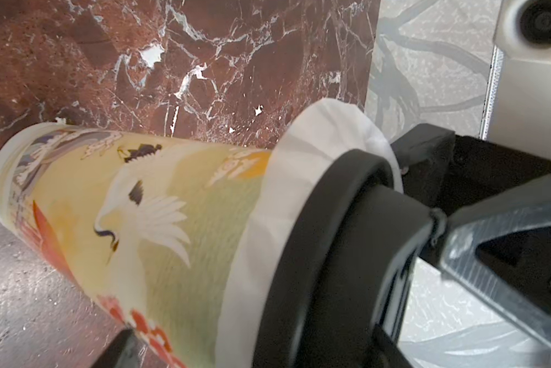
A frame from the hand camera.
[INFO] the black lid seen at 333,295 horizontal side vs hand: Right.
